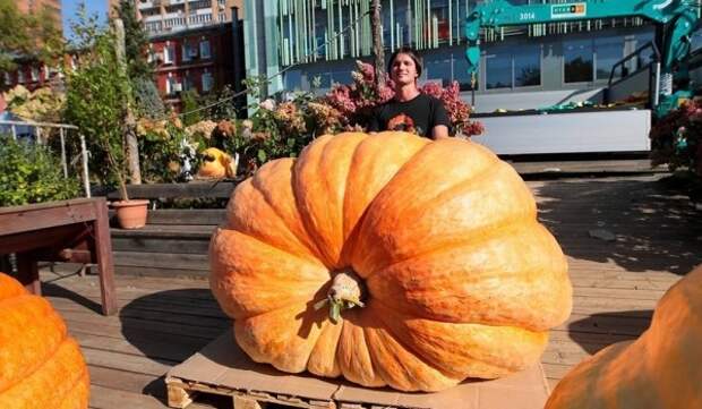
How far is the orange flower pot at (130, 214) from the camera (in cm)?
414.8
